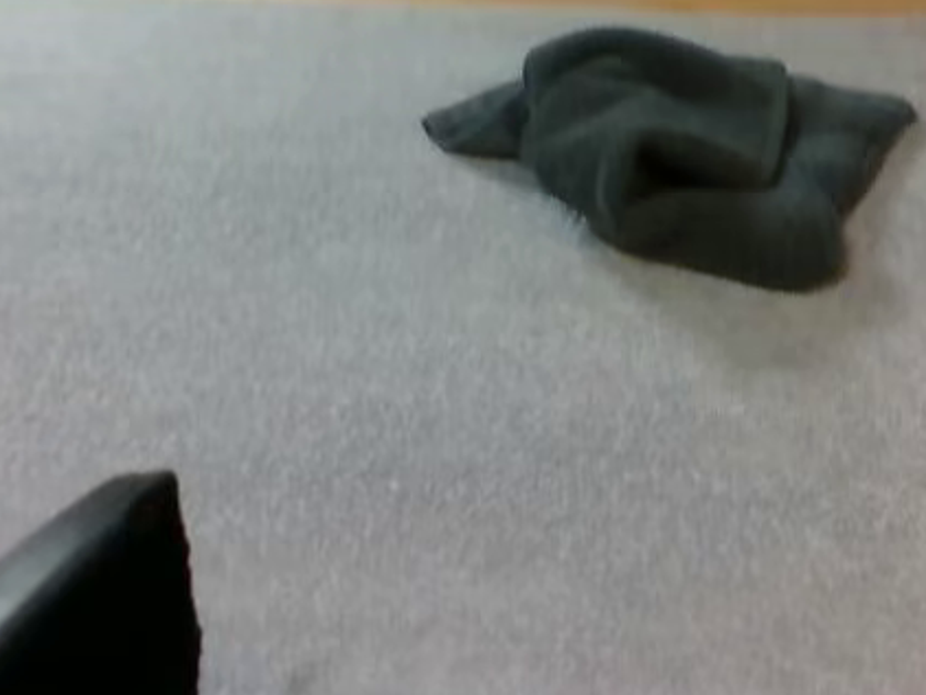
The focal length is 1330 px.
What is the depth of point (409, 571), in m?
0.498
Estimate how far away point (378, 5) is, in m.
0.786
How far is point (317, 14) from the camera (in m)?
0.781
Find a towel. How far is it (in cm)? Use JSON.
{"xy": [705, 161], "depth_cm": 60.4}
